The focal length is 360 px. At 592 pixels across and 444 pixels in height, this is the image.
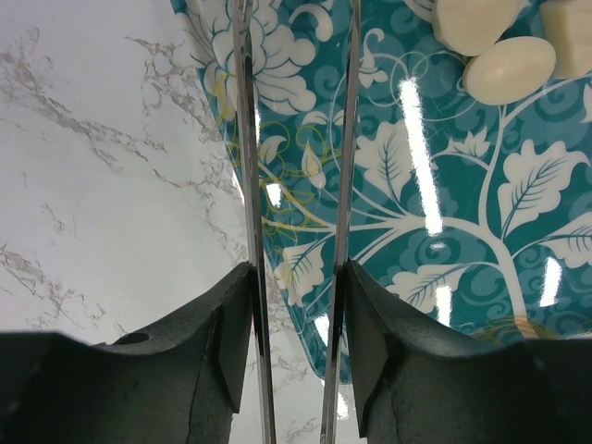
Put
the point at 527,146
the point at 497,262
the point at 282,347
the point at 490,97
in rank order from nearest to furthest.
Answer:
the point at 490,97 → the point at 527,146 → the point at 497,262 → the point at 282,347

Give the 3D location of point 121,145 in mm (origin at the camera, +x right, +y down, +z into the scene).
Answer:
(-96, -42, 193)

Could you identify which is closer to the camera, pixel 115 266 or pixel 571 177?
pixel 571 177

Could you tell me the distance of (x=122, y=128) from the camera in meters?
0.189

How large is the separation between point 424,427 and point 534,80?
16.6 centimetres

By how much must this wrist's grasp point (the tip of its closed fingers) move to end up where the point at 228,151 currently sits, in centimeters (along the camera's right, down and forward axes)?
(-3.6, -5.6, 3.7)

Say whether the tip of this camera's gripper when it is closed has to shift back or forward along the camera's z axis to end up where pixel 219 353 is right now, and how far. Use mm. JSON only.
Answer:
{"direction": "back", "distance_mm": 65}

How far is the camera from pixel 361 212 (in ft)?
0.680

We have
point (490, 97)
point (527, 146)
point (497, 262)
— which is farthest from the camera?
point (497, 262)

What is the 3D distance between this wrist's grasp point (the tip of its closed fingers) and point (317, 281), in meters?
0.082

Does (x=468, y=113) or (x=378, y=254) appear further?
(x=378, y=254)

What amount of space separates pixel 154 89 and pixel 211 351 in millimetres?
151

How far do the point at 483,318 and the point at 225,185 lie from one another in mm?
191

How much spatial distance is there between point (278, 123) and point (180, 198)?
72 millimetres

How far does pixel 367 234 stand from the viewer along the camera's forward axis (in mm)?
214

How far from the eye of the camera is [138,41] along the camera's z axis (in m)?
0.171

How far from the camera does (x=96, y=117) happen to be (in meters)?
0.187

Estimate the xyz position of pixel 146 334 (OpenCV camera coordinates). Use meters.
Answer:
(-0.033, 0.024, 0.077)

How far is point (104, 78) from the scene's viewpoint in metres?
0.178

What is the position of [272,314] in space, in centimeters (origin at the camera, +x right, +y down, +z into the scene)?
(-2.0, 6.2, 24.5)

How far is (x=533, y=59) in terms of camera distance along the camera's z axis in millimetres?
158

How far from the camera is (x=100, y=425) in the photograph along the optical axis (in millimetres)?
42

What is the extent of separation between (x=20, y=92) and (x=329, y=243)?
0.590ft

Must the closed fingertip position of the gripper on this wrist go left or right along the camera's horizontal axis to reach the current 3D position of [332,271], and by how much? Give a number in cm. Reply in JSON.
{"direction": "right", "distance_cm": 2.1}

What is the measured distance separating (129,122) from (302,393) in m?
0.225

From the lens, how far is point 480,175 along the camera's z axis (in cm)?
19.8

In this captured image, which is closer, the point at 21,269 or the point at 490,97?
the point at 490,97
